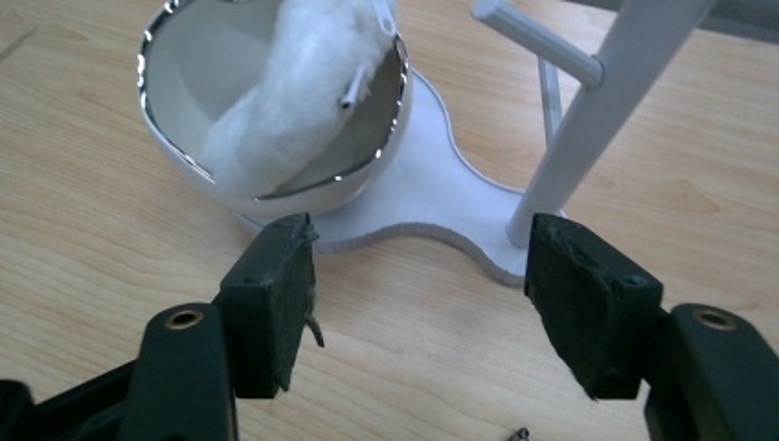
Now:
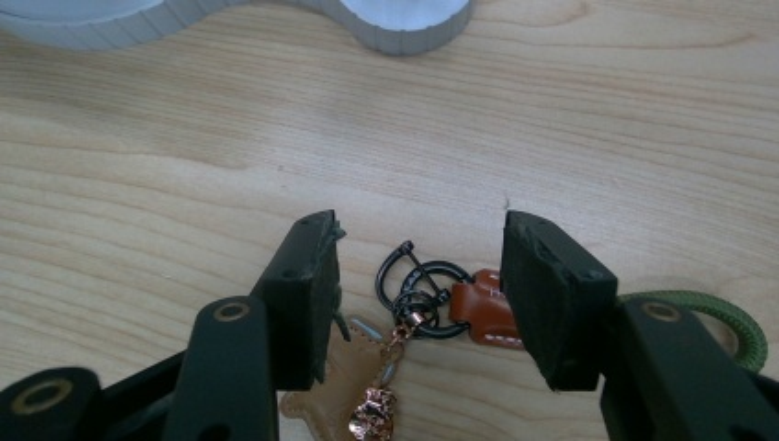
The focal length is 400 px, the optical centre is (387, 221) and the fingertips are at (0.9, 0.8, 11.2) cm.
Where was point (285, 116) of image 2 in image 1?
[434, 318]
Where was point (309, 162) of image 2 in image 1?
[449, 355]
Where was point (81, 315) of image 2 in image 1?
out of view
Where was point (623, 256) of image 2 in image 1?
out of view
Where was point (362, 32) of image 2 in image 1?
[489, 267]
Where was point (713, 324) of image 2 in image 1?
out of view
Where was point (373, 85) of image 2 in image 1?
[496, 304]
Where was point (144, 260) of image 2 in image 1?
[324, 414]
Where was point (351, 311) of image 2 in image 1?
out of view
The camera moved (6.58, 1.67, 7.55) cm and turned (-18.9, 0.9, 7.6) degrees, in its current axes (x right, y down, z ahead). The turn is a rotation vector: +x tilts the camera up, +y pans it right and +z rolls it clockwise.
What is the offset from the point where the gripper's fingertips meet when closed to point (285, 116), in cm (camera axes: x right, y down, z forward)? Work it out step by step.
Match in image 1: (434, 318)
Lens distortion: small
Without the rotation = (434, 318) rotated by (18.9, -0.9, -7.6) degrees = (430, 178)
Shift in x = 430 - 285 = 145 px
Pixels from centre = 430 - 387 = 43 px
Depth = (focal length * move right - pixels from centre * move ahead) / shift = (400 * 6.58 - 43 * 7.55) / 145 = (2632 - 324.65) / 145 = 2307.35 / 145 = 15.9 cm
Right of the camera = (x - centre x) * depth / focal length = (285 - 387) * 15.9 / 400 = -4.1 cm
Down from the camera = (y - centre y) * depth / focal length = (116 - 221) * 15.9 / 400 = -4.2 cm
From the fingertips = (right, down, depth) - fingertips = (-4.1, -4.2, 15.9) - (0.9, 0.8, 11.2) = (-5.0, -5.0, 4.7) cm
Between the fingers? no
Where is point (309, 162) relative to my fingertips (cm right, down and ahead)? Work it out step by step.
Match in image 1: (449, 355)
Lens distortion: small
Without the rotation = (449, 355) rotated by (18.9, -0.9, -7.6) degrees = (447, 210)
Shift in x = 447 - 309 = 138 px
Pixels from centre = 447 - 387 = 60 px
Depth = (focal length * move right - pixels from centre * move ahead) / shift = (400 * 6.58 - 60 * 7.55) / 138 = (2632 - 453) / 138 = 2179 / 138 = 15.8 cm
Right of the camera = (x - centre x) * depth / focal length = (309 - 387) * 15.8 / 400 = -3.1 cm
Down from the camera = (y - centre y) * depth / focal length = (162 - 221) * 15.8 / 400 = -2.3 cm
From the fingertips = (right, down, depth) - fingertips = (-3.1, -2.3, 15.8) - (0.9, 0.8, 11.2) = (-4.0, -3.1, 4.6) cm
Between the fingers? no
